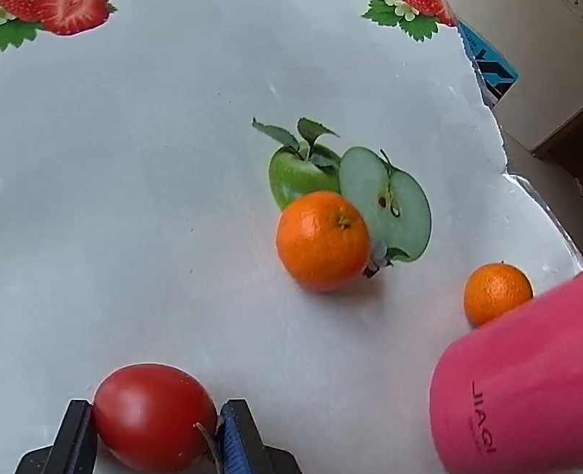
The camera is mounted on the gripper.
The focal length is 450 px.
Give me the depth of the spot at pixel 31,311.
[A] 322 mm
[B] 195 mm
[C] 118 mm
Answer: [C] 118 mm
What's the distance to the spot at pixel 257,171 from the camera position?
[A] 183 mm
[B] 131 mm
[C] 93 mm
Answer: [A] 183 mm
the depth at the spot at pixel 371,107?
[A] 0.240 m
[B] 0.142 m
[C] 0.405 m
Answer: [A] 0.240 m
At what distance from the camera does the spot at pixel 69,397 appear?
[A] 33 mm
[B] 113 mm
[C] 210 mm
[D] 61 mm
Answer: [B] 113 mm
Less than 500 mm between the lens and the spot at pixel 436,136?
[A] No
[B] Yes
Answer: [B] Yes
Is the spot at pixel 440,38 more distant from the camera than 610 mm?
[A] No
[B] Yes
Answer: [A] No
